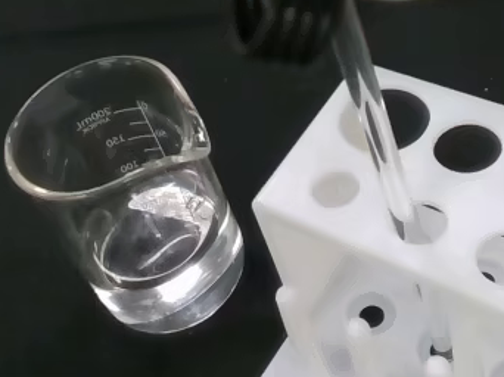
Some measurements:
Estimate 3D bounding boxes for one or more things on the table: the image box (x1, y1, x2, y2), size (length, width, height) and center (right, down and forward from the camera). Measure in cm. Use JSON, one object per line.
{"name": "glass beaker", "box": [4, 56, 243, 333], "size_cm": [6.6, 6.5, 10.1], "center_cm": [-4.4, 0.6, 36.0]}

